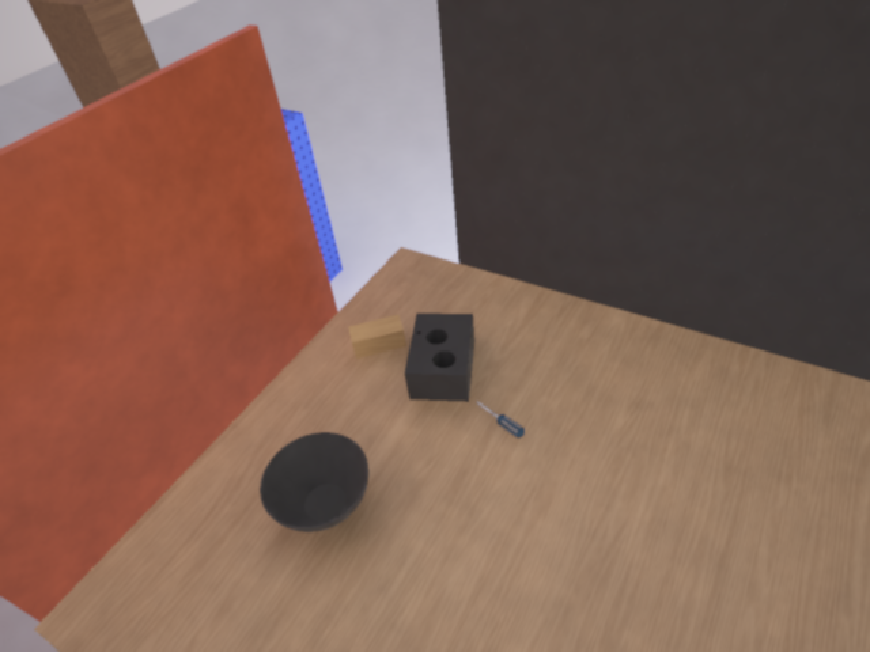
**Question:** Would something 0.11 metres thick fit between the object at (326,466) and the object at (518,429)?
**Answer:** yes

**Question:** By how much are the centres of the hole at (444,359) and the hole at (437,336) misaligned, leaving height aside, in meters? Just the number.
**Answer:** 0.05

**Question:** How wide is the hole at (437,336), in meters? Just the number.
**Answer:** 0.04

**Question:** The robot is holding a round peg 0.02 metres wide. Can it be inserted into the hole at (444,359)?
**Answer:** yes

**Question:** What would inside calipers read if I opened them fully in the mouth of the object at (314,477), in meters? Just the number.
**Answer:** 0.14

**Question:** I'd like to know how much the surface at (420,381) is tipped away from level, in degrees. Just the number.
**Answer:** 89

